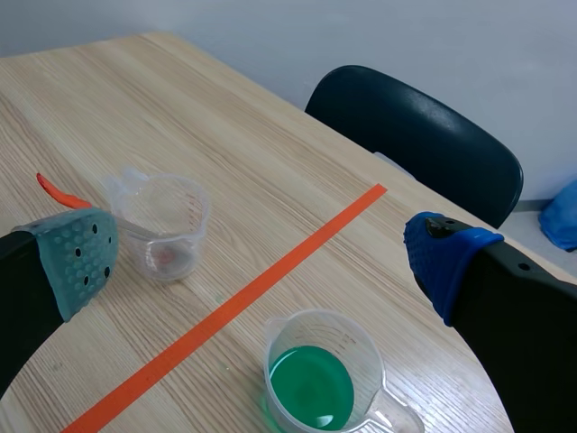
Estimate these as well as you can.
How far back from the lens is the spot at pixel (305, 203)? -> 0.509 meters or so.
How far off is the spot at pixel (60, 28) from the spot at pixel (85, 181)? -> Best guess: 0.527 meters.
which one closer to camera, the spot at pixel (162, 22) or the spot at pixel (62, 73)? -> The spot at pixel (62, 73) is closest.
Please compute the straight-line distance between the spot at pixel (349, 179) and the spot at pixel (305, 203). -> approx 0.097 meters
need distance the spot at pixel (162, 22) to the spot at pixel (44, 198) -> About 0.570 meters, straight-line.
Please tell me the depth of the spot at pixel (44, 198) as seen from the camera. -> About 0.437 meters from the camera.
how far away is the spot at pixel (349, 179) from the camera in this shot -> 0.562 meters, roughly.
